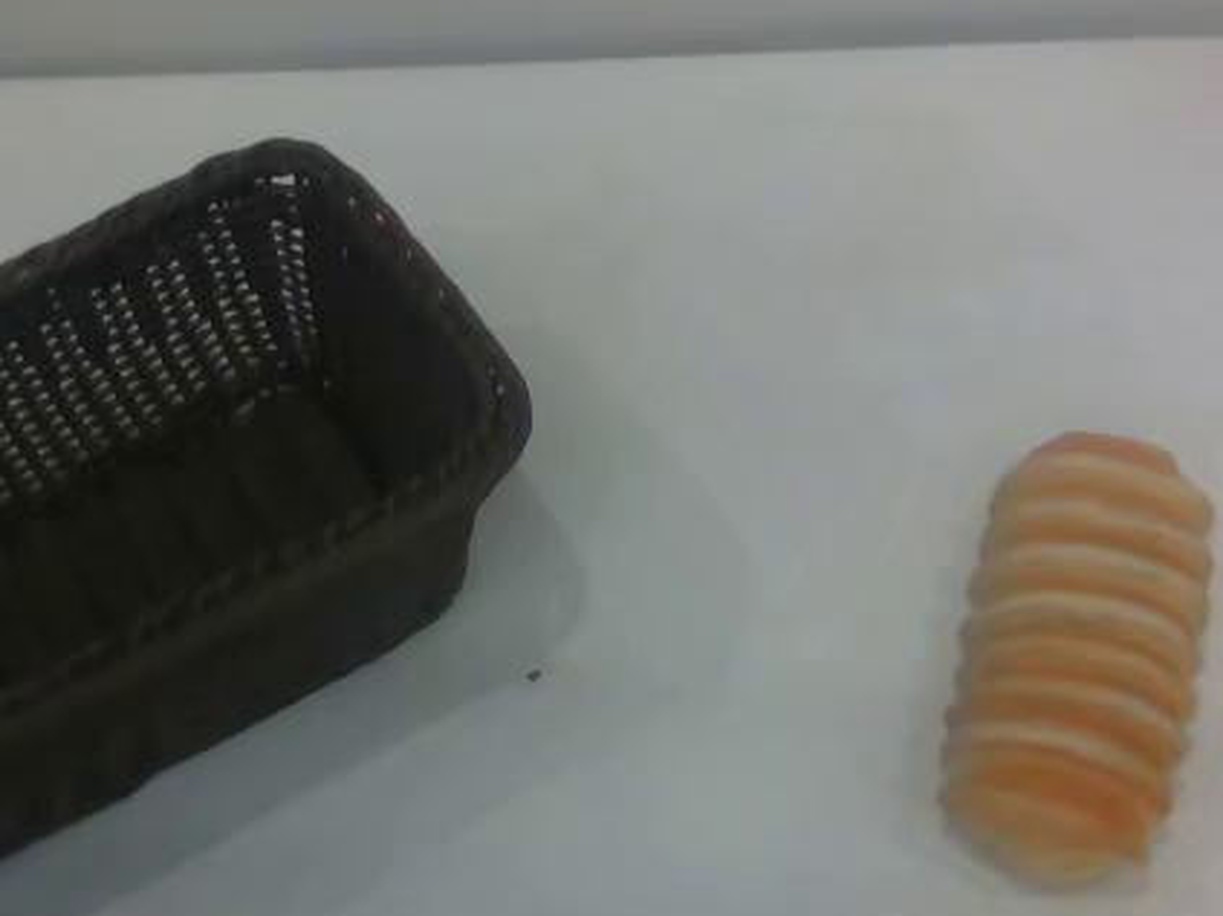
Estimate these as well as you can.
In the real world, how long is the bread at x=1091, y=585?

It's about 137 millimetres long.

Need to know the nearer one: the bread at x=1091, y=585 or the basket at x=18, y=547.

Should be the bread.

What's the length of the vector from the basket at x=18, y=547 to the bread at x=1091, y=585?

roughly 364 millimetres

